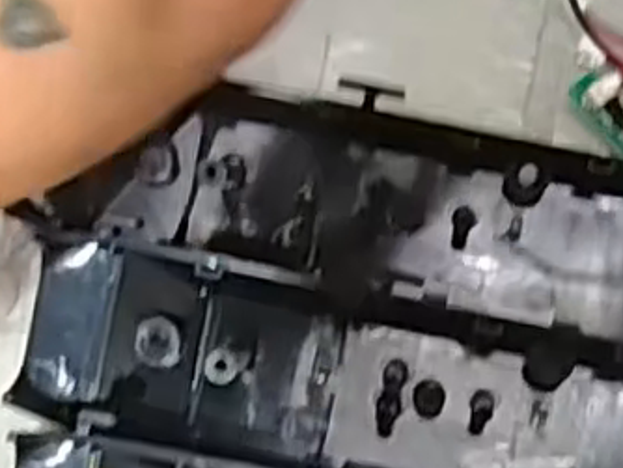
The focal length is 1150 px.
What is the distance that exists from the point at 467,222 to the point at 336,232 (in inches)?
1.47

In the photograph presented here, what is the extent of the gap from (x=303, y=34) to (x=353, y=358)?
10.1 centimetres

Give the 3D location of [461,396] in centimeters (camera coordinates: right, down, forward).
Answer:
(4.1, 4.4, 31.1)

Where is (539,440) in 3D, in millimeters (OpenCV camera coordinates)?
(62, 56, 306)

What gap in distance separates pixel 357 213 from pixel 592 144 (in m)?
0.07

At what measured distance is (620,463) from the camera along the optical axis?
303 mm

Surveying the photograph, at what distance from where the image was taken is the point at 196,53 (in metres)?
0.17

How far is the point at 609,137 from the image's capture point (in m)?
0.33

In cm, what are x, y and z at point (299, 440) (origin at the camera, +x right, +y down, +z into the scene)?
(-0.3, 5.6, 31.1)

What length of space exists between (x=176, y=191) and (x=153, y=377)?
5.3 centimetres

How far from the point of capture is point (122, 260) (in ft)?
1.05

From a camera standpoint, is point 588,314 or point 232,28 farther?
point 588,314

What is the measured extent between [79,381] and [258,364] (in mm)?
48

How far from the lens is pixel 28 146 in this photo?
0.554 feet

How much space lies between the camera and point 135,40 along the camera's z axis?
0.16m

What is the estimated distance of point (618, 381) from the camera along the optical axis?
1.010 feet

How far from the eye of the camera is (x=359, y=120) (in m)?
0.32

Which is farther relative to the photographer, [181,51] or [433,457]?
[433,457]

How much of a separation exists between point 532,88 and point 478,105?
0.02 metres

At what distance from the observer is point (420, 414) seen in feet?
1.02
